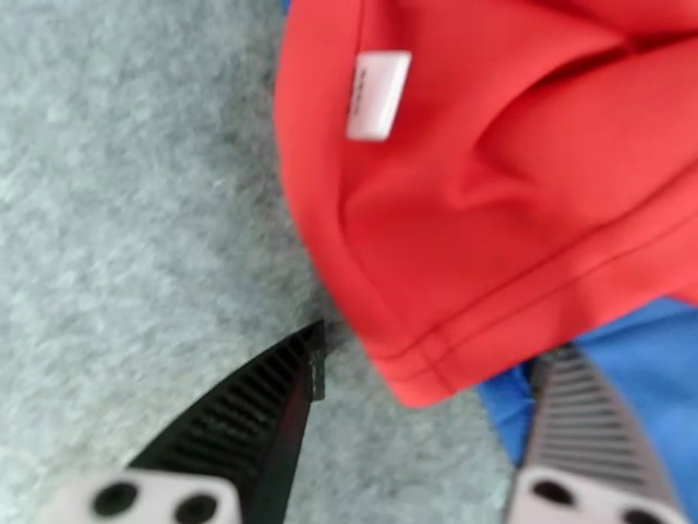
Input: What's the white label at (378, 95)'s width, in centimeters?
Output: I'd say 1.1 cm.
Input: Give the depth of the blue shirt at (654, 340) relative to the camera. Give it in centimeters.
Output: That's 11.4 cm.
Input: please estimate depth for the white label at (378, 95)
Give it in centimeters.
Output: 10.4 cm, roughly.
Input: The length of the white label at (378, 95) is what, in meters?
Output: My estimate is 0.018 m.
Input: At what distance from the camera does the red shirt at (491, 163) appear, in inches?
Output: Roughly 4.2 in from the viewpoint.
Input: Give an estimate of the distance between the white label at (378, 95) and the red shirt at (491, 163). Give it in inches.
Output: Just about 1.1 in.
